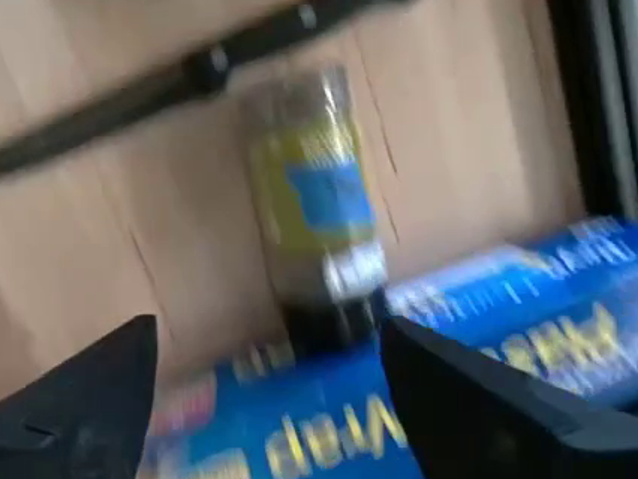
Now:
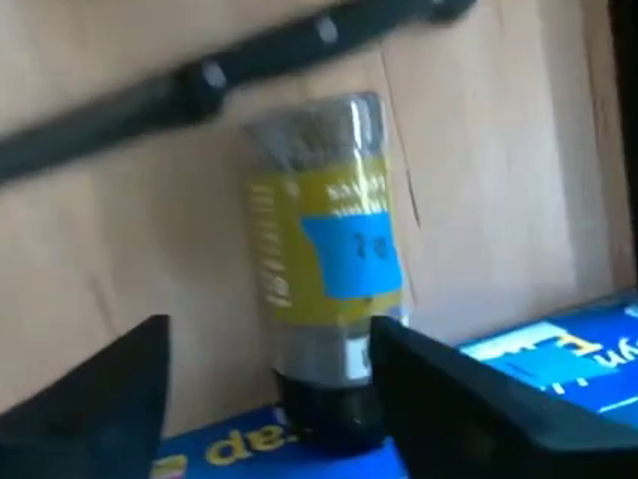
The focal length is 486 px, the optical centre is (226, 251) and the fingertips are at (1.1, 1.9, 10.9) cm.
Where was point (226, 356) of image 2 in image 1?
[241, 290]
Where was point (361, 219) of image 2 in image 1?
[333, 169]
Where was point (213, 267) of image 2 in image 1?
[225, 217]
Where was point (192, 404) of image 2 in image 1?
[218, 335]
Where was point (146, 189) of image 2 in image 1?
[167, 155]
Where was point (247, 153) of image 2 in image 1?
[244, 121]
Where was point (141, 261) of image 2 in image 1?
[167, 215]
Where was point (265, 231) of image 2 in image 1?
[260, 184]
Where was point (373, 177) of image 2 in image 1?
[343, 135]
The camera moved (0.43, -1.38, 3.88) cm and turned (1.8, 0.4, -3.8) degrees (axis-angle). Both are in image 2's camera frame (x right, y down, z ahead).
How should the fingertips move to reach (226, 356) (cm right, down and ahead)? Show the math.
Same point in image 1: (241, 290)
Lens distortion: small
Without the rotation = (241, 290) rotated by (-1.8, -0.4, 3.8) degrees = (235, 306)
Disparity in y = 306 - 356 = -50 px
Pixels from centre = 306 - 251 = 55 px
Depth = (focal length * move down - pixels from centre * move ahead) / disparity = (486 * (-1.38) - 55 * 3.88) / (-50) = (-670.68 - 213.4) / (-50) = -884.08 / (-50) = 17.7 cm
Right of the camera = (x - centre x) * depth / focal length = (226 - 226) * 17.7 / 486 = 0.0 cm
Down from the camera = (y - centre y) * depth / focal length = (356 - 251) * 17.7 / 486 = 3.8 cm
From the fingertips = (right, down, depth) - fingertips = (0.0, 3.8, 17.7) - (1.1, 1.9, 10.9) = (-1.1, 1.9, 6.8) cm
Between the fingers? no
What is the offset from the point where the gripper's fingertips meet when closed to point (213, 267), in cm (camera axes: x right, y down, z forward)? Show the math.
Same point in image 1: (225, 217)
Lens distortion: small
Without the rotation = (225, 217) rotated by (-1.8, -0.4, 3.8) degrees = (223, 232)
Disparity in y = 232 - 267 = -35 px
Pixels from centre = 232 - 251 = -19 px
Depth = (focal length * move down - pixels from centre * move ahead) / disparity = (486 * (-1.38) - (-19) * 3.88) / (-35) = (-670.68 - (-73.72)) / (-35) = -596.96 / (-35) = 17.1 cm
Right of the camera = (x - centre x) * depth / focal length = (213 - 226) * 17.1 / 486 = -0.5 cm
Down from the camera = (y - centre y) * depth / focal length = (267 - 251) * 17.1 / 486 = 0.6 cm
From the fingertips = (right, down, depth) - fingertips = (-0.5, 0.6, 17.1) - (1.1, 1.9, 10.9) = (-1.6, -1.3, 6.2) cm
Between the fingers? no
